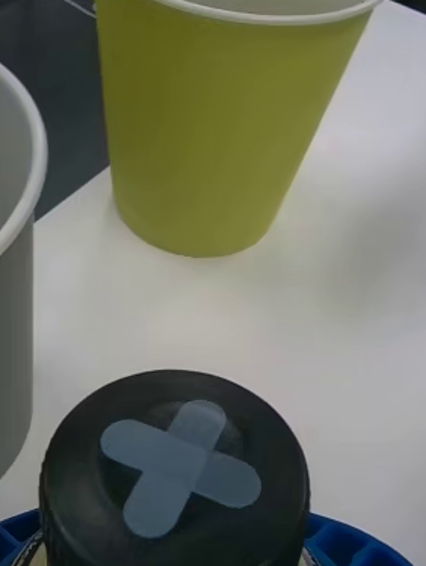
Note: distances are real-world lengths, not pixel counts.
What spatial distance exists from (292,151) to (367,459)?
0.23 metres

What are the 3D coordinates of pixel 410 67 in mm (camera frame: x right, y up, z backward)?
(252, 276, -798)

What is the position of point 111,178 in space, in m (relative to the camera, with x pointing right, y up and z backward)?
(-0.091, 0.093, -0.531)

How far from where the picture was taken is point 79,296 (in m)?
0.48

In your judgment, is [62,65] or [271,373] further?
[62,65]

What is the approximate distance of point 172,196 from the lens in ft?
1.55

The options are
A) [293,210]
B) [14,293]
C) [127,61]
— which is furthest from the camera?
[293,210]

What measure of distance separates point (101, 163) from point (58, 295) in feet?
4.40

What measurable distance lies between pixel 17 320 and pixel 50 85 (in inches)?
73.96

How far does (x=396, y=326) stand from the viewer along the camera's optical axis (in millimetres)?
515

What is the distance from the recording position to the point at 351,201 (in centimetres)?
61.0

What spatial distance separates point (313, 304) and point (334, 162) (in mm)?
200

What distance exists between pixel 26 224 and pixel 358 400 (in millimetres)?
314

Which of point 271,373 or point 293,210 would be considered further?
point 293,210

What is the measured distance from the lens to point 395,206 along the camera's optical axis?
616 mm

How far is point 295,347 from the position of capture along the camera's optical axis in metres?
0.48

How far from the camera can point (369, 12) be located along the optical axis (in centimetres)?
38.1

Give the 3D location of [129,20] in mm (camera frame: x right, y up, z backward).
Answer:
(-51, 159, -366)

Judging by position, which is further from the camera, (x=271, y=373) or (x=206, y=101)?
(x=271, y=373)

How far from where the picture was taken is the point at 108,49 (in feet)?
1.33

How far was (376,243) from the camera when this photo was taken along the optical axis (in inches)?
22.70

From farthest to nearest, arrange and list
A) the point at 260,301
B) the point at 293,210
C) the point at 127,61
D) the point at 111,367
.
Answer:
the point at 293,210
the point at 260,301
the point at 111,367
the point at 127,61

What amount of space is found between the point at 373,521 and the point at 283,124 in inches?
10.96
